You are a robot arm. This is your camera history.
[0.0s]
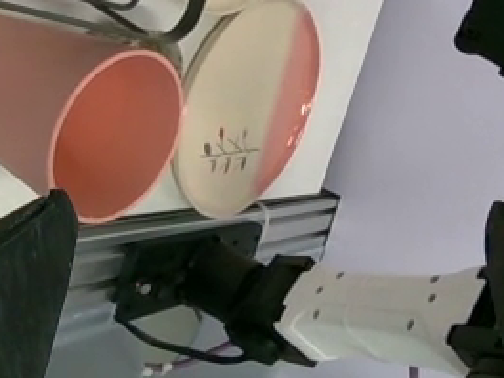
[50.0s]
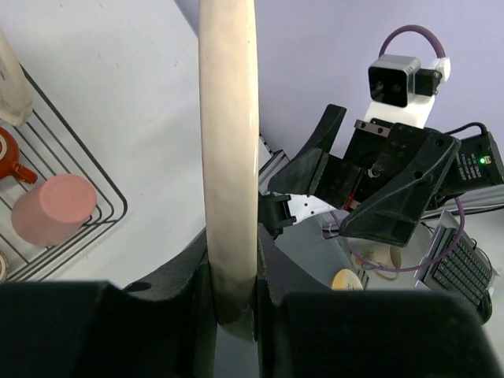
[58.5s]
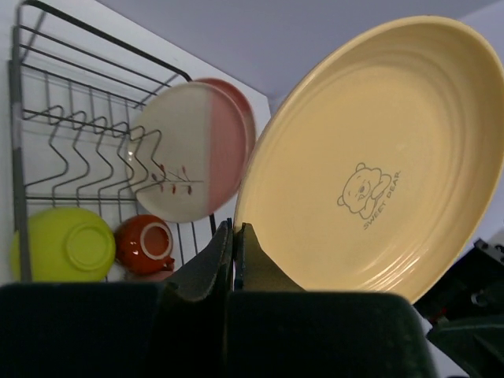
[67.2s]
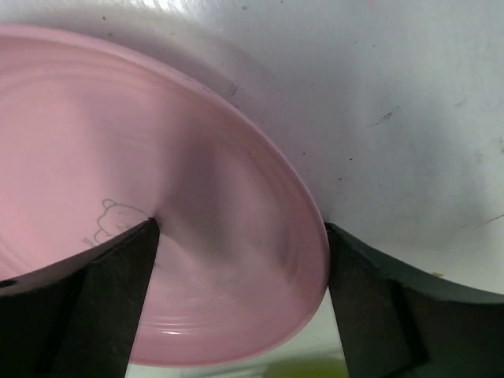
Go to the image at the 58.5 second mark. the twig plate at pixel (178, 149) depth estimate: 18.2 in.
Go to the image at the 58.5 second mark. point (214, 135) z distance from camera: 17.5 in.
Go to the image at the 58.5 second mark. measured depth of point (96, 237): 13.8 in.
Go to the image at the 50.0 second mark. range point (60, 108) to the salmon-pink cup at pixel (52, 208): 10.3 in.
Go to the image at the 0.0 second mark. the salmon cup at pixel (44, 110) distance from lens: 12.9 in.
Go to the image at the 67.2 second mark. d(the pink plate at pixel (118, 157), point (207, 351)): 5.3 in.
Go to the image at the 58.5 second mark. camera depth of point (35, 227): 12.6 in.
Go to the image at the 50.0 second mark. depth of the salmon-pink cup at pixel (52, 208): 13.6 in.
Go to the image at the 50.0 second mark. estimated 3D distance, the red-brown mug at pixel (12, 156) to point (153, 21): 19.1 in.
